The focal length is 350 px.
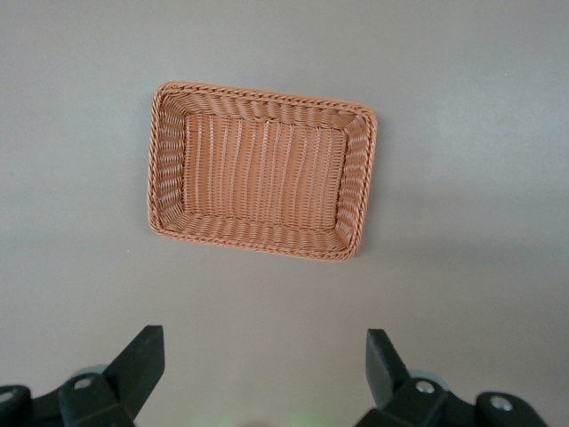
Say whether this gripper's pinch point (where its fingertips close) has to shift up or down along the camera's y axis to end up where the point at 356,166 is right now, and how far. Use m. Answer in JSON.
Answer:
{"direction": "up", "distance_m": 0.142}

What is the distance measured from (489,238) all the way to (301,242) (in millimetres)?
328

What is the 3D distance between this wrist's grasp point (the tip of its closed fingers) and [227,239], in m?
0.40

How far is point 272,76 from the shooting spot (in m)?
0.57

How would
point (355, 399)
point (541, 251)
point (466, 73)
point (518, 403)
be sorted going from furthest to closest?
point (355, 399)
point (541, 251)
point (466, 73)
point (518, 403)

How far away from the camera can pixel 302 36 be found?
554 millimetres

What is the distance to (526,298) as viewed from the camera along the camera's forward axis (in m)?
0.61

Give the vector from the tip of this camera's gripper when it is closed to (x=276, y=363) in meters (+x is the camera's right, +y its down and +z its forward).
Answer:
(-0.011, 0.215, 0.487)

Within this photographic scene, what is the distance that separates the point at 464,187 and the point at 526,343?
1.034 ft

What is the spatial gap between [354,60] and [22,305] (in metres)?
0.76

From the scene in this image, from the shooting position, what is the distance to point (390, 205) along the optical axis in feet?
1.95

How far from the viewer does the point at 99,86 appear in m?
0.58

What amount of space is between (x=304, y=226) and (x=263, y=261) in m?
0.10

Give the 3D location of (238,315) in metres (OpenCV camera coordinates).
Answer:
(-0.090, 0.182, 0.639)

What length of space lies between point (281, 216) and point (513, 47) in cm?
46.1

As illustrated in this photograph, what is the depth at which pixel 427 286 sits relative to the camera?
0.61 meters

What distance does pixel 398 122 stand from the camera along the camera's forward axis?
22.41 inches

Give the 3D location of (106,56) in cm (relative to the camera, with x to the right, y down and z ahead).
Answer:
(-30.4, -27.0, 57.2)

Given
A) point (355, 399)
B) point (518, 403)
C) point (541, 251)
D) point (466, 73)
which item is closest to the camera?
point (518, 403)

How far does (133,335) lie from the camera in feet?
2.15

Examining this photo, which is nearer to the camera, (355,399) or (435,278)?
(435,278)

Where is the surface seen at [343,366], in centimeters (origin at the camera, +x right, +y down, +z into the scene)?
(10.6, 28.0, 64.6)

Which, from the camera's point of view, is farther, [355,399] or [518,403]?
[355,399]

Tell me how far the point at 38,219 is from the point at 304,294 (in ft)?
1.66

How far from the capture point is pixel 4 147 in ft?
1.99

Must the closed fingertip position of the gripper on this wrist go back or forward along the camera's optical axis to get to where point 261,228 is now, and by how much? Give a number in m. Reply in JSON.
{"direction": "forward", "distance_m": 0.434}

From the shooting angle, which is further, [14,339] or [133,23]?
[14,339]
